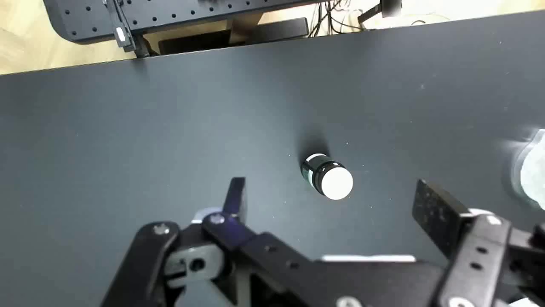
Input: How much jaw opening does the bottle require in millimetres?
Output: Maybe 60 millimeters.
